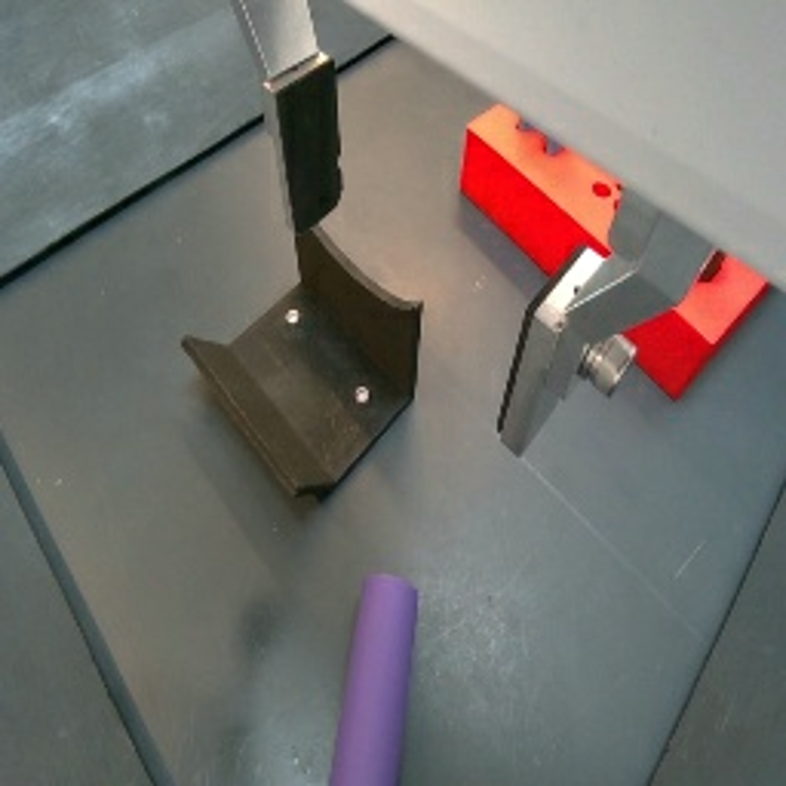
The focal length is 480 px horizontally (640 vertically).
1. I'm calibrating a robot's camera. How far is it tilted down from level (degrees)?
About 55 degrees
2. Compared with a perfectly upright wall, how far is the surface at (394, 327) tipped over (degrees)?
About 2 degrees
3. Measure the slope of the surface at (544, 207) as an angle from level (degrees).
About 89 degrees
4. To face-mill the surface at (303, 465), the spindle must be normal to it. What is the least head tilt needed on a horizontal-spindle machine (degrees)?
About 39 degrees
